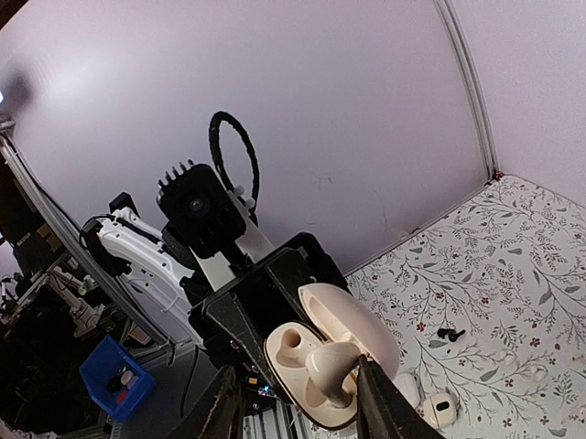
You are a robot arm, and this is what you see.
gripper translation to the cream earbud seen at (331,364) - right 1.0 centimetres; up 0.9 centimetres; back 0.2 centimetres
